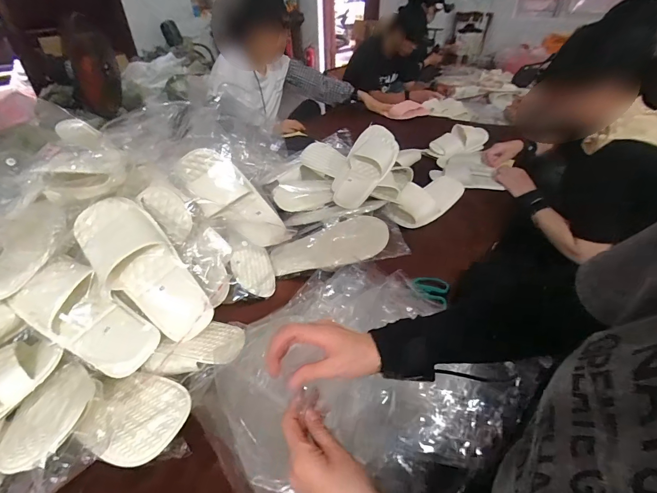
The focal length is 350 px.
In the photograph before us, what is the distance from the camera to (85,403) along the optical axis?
0.428m

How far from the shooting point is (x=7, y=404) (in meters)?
0.463

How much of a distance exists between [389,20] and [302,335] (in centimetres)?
244.6

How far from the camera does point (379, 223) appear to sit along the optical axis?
0.755m

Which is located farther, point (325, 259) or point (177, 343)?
point (325, 259)

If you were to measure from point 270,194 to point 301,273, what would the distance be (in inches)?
11.62

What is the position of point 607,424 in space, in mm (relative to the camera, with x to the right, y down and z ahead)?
(190, 121, 239)

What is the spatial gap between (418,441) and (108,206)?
1.930 feet

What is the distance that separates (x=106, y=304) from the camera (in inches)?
22.11

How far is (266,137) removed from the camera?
114.4cm

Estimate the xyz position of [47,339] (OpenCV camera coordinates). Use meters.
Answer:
(-0.416, 0.137, 0.517)

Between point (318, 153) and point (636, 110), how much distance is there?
795 mm

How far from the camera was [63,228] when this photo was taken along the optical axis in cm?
53.9

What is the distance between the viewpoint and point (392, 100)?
181.7 centimetres

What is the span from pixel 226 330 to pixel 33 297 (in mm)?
275

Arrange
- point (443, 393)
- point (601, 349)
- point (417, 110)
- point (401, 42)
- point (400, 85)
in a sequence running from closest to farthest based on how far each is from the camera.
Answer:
1. point (601, 349)
2. point (443, 393)
3. point (417, 110)
4. point (401, 42)
5. point (400, 85)

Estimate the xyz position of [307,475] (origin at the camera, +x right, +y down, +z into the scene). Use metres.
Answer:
(-0.019, 0.211, 0.322)

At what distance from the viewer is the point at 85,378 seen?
1.532ft

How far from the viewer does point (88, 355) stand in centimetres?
51.1

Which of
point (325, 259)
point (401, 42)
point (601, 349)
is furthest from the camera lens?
point (401, 42)

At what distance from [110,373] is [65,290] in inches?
5.57

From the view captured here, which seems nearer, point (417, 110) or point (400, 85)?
point (417, 110)
